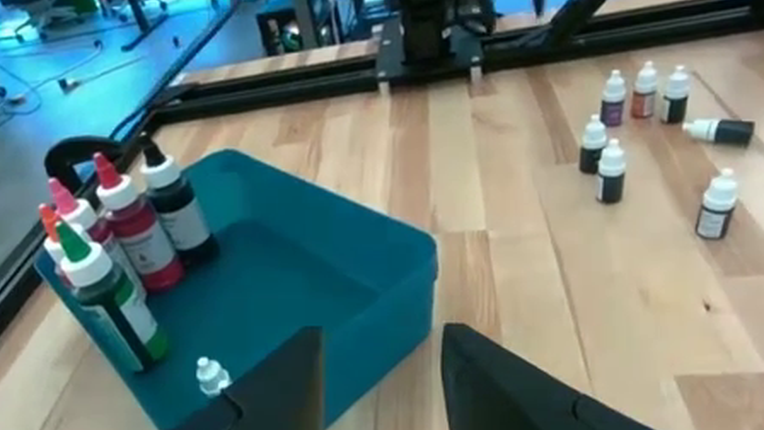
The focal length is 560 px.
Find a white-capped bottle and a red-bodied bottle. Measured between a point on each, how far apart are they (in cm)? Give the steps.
White-capped bottle: pixel (611, 164), depth ≈ 40.2 cm
Red-bodied bottle: pixel (133, 219), depth ≈ 41.2 cm
Gap in the image plane ≈ 35.5 cm
Depth gap = 41.2 - 40.2 = 1.0 cm
Straight-line distance = sqrt(gap in the image plane^2 + depth gap^2) = sqrt(35.5^2 + 1.0^2) = 35.5 cm
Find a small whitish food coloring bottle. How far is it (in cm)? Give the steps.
Pixel: (645, 87)
Edge pixels: (642, 116), (648, 61)
Size in the image = sqrt((648 - 642)^2 + (116 - 61)^2) = 55 px
Real size ≈ 4.8 cm
Distance from the camera = focal length * real size / size in the image = 560 * 4.8 / 55 = 48.9 cm
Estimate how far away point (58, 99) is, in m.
3.796
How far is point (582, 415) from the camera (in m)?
0.069
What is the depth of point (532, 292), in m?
0.368
